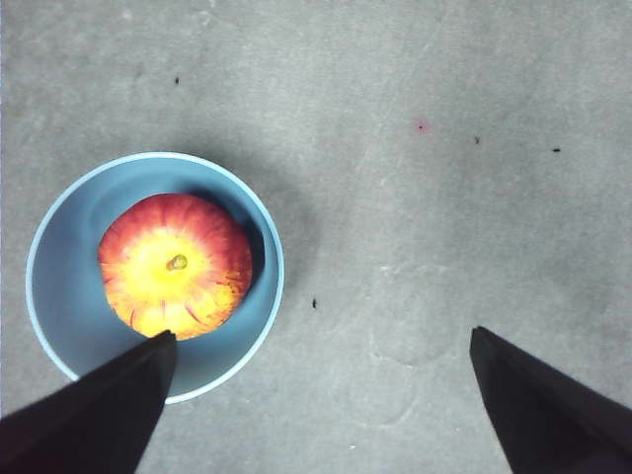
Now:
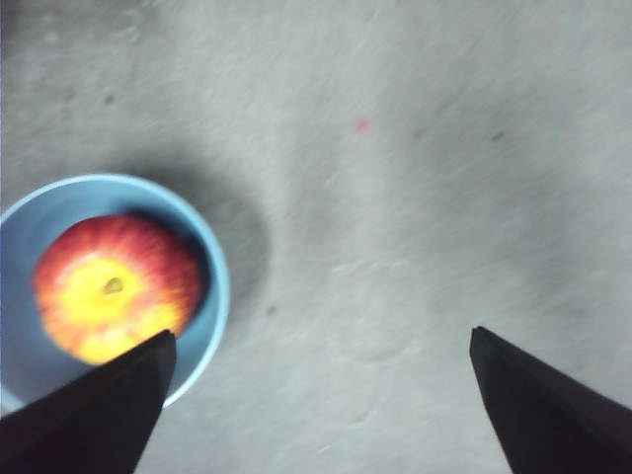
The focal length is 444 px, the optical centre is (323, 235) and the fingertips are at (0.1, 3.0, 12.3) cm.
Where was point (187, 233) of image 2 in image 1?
[245, 218]
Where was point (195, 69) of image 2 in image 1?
[262, 57]
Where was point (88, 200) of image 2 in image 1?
[155, 177]
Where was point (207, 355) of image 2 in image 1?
[261, 339]
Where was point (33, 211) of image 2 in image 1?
[98, 184]
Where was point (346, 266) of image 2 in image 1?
[393, 266]
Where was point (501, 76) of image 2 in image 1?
[567, 88]
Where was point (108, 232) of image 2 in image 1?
[177, 209]
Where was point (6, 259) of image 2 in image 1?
[69, 227]
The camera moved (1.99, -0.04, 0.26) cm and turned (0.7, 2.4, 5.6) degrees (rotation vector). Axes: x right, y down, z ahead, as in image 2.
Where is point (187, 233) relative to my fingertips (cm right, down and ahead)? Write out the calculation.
Same point in image 1: (245, 218)
Lens distortion: small
Corrected for the turn = (245, 218) rotated by (-0.7, -2.4, -5.6) degrees = (225, 232)
Shift in x = 225 − 187 = 38 px
Pixels from centre = 225 − 323 = -98 px
Depth = (focal length × move right − pixels from centre × move ahead) ÷ shift = (444 × 1.99 − (-98) × 0.26) ÷ 38 = (883.56 − (-25.48)) ÷ 38 = 909.04 ÷ 38 = 23.9 cm
Right of the camera = (x − centre x) × depth ÷ focal length = (187 − 323) × 23.9 ÷ 444 = -7.3 cm
Down from the camera = (y − centre y) × depth ÷ focal length = (233 − 235) × 23.9 ÷ 444 = -0.1 cm
From the fingertips = (right, down, depth) − fingertips = (-7.3, -0.1, 23.9) − (0.1, 3.0, 12.3) = (-7.4, -3.1, 11.6) cm
Is that point where the fingertips would close? no
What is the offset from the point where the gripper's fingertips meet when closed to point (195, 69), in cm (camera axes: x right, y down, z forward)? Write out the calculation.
Same point in image 1: (262, 57)
Lens distortion: small
Corrected for the turn = (262, 57) rotated by (-0.7, -2.4, -5.6) degrees = (226, 70)
Shift in x = 226 − 195 = 31 px
Pixels from centre = 226 − 323 = -97 px
Depth = (focal length × move right − pixels from centre × move ahead) ÷ shift = (444 × 1.99 − (-97) × 0.26) ÷ 31 = (883.56 − (-25.22)) ÷ 31 = 908.78 ÷ 31 = 29.3 cm
Right of the camera = (x − centre x) × depth ÷ focal length = (195 − 323) × 29.3 ÷ 444 = -8.4 cm
Down from the camera = (y − centre y) × depth ÷ focal length = (69 − 235) × 29.3 ÷ 444 = -11.0 cm
From the fingertips = (right, down, depth) − fingertips = (-8.4, -11.0, 29.3) − (0.1, 3.0, 12.3) = (-8.5, -14.0, 17.0) cm
Is that point where the fingertips would close? no
